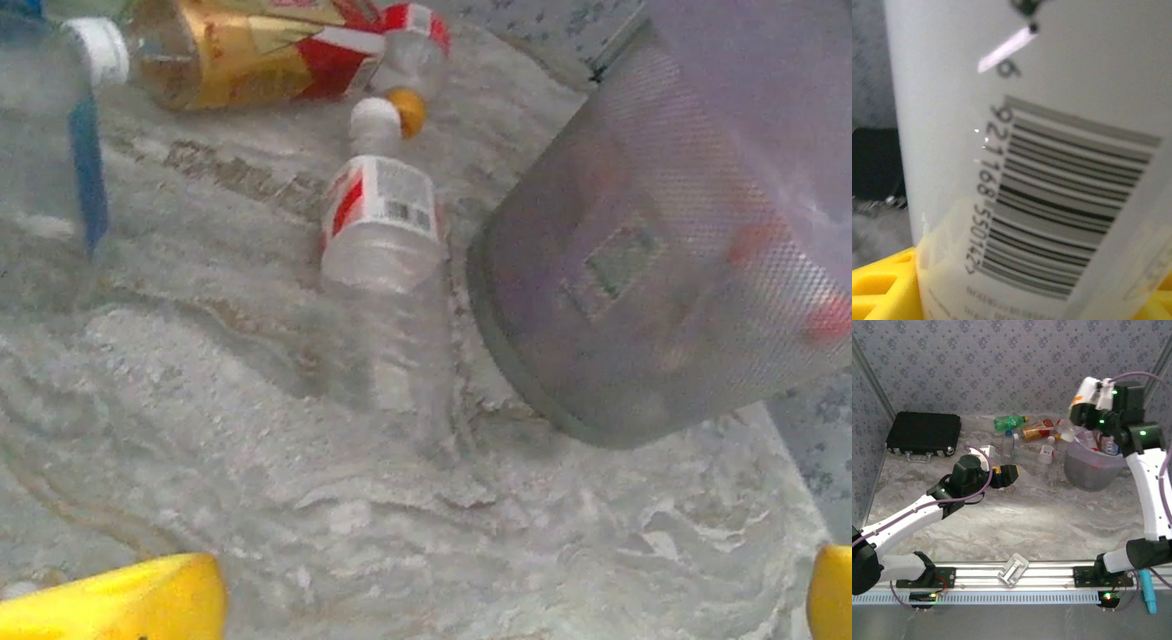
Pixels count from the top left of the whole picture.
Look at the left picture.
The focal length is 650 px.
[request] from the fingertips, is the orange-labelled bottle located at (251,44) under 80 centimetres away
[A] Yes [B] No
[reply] [A]
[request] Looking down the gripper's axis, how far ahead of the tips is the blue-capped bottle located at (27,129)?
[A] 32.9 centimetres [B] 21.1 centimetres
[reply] [B]
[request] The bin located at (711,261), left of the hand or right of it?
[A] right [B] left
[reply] [A]
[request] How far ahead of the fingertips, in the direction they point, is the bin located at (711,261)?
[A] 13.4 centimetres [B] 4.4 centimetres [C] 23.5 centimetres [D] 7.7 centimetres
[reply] [C]
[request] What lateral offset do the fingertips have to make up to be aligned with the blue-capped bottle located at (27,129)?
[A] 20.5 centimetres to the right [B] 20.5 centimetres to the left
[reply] [B]
